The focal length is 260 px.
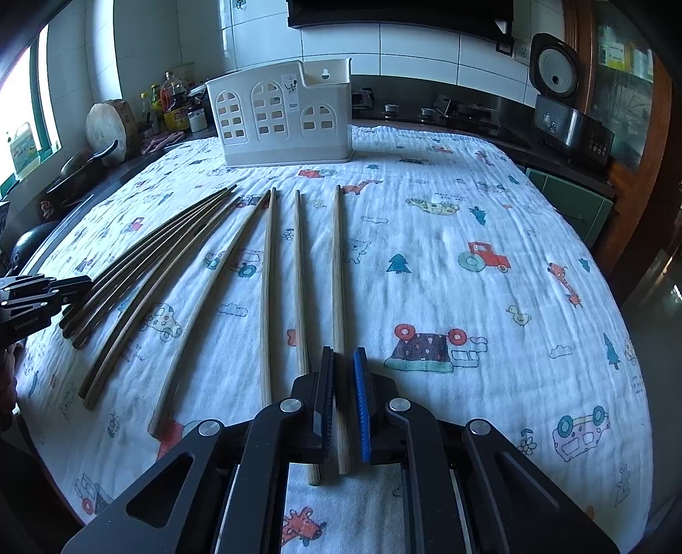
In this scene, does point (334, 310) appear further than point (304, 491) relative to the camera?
Yes

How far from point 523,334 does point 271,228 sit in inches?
7.78

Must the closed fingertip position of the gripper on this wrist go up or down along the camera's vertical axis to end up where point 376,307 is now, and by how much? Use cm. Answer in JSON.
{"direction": "up", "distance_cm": 2.7}

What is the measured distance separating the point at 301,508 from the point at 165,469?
66 mm

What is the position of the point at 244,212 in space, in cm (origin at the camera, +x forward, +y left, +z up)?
(23.2, 9.1, 7.5)

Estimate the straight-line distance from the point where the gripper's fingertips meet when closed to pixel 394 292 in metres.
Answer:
0.06

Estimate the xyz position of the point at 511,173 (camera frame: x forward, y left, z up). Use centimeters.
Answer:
(31.4, -26.7, 18.1)

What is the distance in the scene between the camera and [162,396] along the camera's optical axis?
4.37 inches

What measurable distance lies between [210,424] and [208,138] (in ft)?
2.28

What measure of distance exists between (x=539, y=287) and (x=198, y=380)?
0.764 ft

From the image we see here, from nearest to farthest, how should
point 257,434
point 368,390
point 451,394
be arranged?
point 257,434, point 368,390, point 451,394

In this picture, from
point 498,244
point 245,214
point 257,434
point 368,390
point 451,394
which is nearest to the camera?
point 257,434

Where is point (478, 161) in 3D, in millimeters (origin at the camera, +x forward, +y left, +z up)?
(333, -217, 201)

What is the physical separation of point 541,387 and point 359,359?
0.349ft

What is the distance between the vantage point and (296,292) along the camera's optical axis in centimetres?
15.7

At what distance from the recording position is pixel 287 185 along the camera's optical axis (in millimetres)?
263

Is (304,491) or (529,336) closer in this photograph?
(304,491)

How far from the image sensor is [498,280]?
0.16 metres

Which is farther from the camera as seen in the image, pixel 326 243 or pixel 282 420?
pixel 326 243

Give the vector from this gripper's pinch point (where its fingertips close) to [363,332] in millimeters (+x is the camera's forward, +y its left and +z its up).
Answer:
(11, -12, 14)

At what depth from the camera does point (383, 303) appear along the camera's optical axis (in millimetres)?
152

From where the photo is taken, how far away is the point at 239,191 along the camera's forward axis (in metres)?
0.26

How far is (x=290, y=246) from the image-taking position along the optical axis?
0.19 metres

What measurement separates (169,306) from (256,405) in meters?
0.10

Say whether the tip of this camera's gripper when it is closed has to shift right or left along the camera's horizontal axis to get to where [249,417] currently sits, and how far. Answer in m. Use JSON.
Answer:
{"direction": "left", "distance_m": 0.044}

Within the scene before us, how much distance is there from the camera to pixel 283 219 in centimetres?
21.7

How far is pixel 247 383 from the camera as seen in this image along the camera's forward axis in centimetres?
12.1
